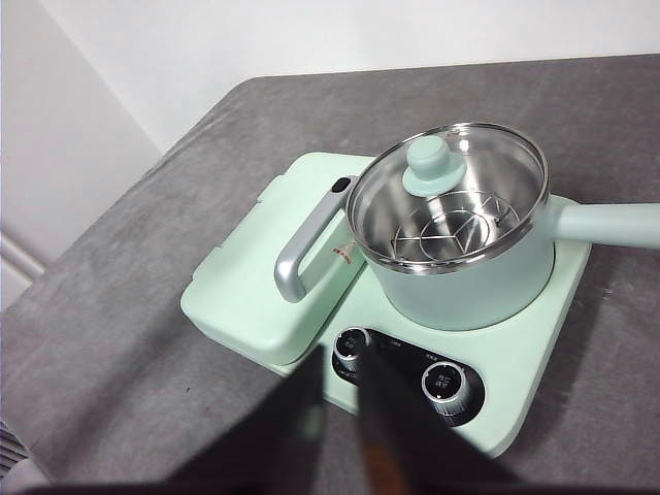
the lid seen at (x=468, y=198) end-to-end length: 6 in
the mint-green knob depth (from camera): 13 in
the lid seen at (x=468, y=198)_width: 4 in
